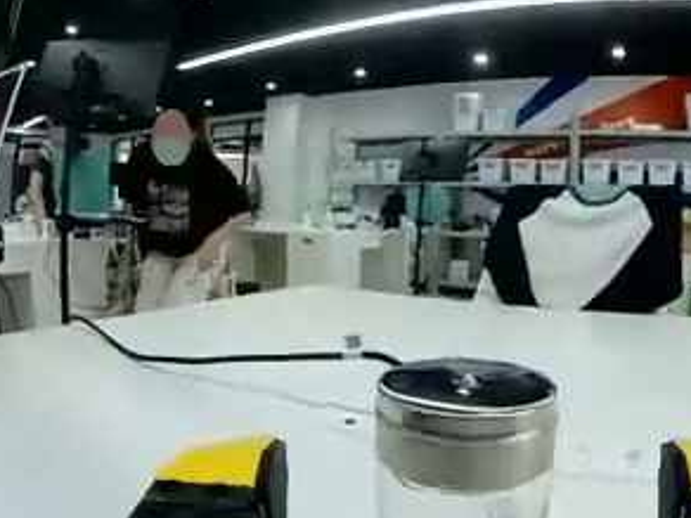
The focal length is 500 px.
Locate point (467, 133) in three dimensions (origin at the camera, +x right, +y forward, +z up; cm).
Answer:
(126.1, 505.1, 132.8)

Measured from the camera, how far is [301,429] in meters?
0.388

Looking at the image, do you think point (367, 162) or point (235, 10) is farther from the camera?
point (367, 162)

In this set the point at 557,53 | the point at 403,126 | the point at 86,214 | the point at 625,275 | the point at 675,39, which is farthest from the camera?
the point at 403,126

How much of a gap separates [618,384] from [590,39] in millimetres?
4983

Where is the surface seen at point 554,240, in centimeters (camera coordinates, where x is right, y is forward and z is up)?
(44.6, 100.6, 3.8)

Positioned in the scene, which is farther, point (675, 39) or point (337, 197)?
point (337, 197)

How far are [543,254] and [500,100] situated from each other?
15.207 ft

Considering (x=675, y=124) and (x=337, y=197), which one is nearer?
(x=675, y=124)

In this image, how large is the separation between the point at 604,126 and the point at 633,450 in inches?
195.05

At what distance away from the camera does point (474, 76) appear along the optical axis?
17.169 feet

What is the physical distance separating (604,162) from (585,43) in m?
1.340

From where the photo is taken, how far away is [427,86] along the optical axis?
544.8 cm

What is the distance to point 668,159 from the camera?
3947 mm

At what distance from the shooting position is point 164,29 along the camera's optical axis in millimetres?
4677

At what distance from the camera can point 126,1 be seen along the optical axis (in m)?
3.946

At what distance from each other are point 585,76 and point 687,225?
119.12 inches

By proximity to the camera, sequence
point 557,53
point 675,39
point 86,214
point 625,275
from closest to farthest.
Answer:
point 625,275 < point 86,214 < point 675,39 < point 557,53

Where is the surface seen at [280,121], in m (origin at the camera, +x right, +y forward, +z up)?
(-0.803, 5.682, 1.568)

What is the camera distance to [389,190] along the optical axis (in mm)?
5648

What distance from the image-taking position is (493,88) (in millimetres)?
5176

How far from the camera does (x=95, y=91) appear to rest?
177.8 centimetres

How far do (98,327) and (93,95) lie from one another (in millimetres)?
1544
